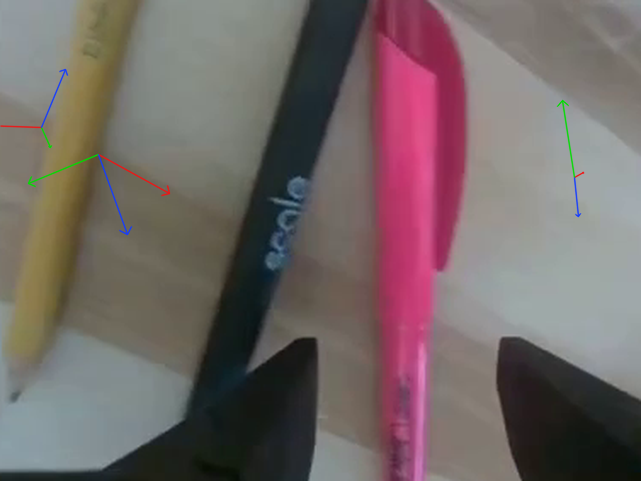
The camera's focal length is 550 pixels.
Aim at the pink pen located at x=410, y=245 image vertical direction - Up
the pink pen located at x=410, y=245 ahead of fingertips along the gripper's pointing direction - 0.7 cm
